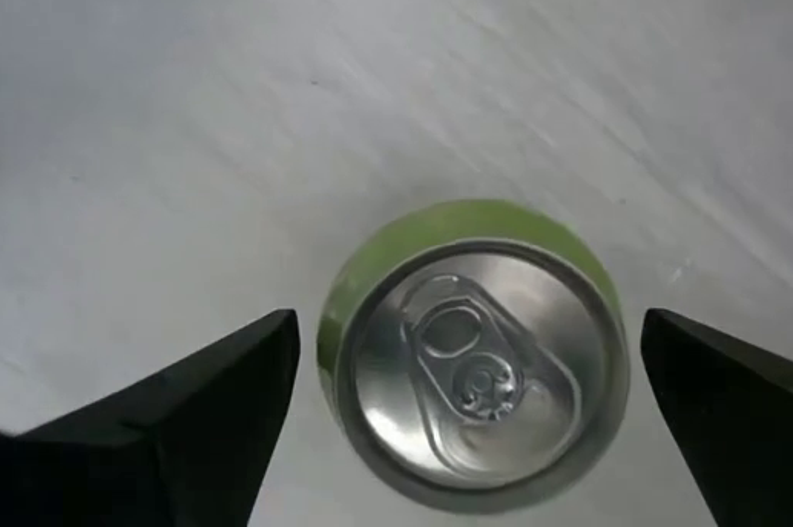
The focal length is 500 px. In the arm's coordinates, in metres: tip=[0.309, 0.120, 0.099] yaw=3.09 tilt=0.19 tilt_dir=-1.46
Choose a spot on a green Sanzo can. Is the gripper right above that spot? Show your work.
Green Sanzo can: pixel (468, 357)
Where the gripper would land: (480, 336)
Error right in the image ≈ -0.003 m
Error up in the image ≈ 0.002 m
Image right, in the arm's axes = (cos(yaw), sin(yaw)) = (cos(3.09), sin(3.09)) = (-0.999, 0.052)
Image up, in the arm's axes = (-sin(yaw), cos(yaw)) = (-0.052, -0.999)
Move = error right * image right + error up * image up = -0.003 * (-0.999, 0.052) + 0.002 * (-0.052, -0.999) = (0.003, -0.002) m
Target = tip + move = (0.309, 0.120) + (0.003, -0.002) = (0.312, 0.118) m
Length of the move = sqrt(0.003^2 + (-0.002)^2) = 0.004 m
Lined up (within 0.02 m)? 0.004 < 0.02, so yes
